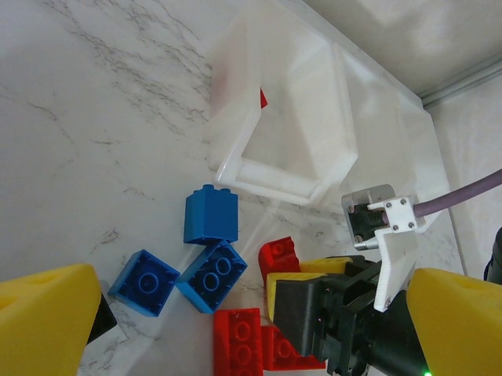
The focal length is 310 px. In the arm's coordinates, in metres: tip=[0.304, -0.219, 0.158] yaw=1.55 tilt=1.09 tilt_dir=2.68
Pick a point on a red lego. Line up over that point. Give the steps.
Red lego: pixel (280, 254)
Spot straight below the gripper: (122, 298)
Gap right in the picture ≈ 0.133 m
Gap up in the picture ≈ 0.045 m
Picture right, in the arm's axes = (cos(yaw), sin(yaw)) = (cos(1.55), sin(1.55)) = (0.021, 1.000)
Picture up, in the arm's axes = (-sin(yaw), cos(yaw)) = (-1.000, 0.021)
Move = gap right × picture right + gap up × picture up = 0.133 × (0.021, 1.000) + 0.045 × (-1.000, 0.021) = (-0.042, 0.134) m
Goal = tip + move = (0.304, -0.219) + (-0.042, 0.134) = (0.262, -0.085) m
Distance to move = √((-0.042)² + 0.134²) = 0.140 m
Lined up before the move (within 0.02 m)? 0.140 ≥ 0.02, so no
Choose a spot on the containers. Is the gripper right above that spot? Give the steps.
Containers: pixel (314, 125)
Spot straight below the gripper: (122, 298)
Gap right in the picture ≈ 0.160 m
Gap up in the picture ≈ 0.181 m
Picture right, in the arm's axes = (cos(yaw), sin(yaw)) = (cos(1.55), sin(1.55)) = (0.021, 1.000)
Picture up, in the arm's axes = (-sin(yaw), cos(yaw)) = (-1.000, 0.021)
Move = gap right × picture right + gap up × picture up = 0.160 × (0.021, 1.000) + 0.181 × (-1.000, 0.021) = (-0.178, 0.164) m
Goal = tip + move = (0.304, -0.219) + (-0.178, 0.164) = (0.126, -0.055) m
Distance to move = √((-0.178)² + 0.164²) = 0.242 m
Lined up (within 0.02 m)? 0.242 ≥ 0.02, so no
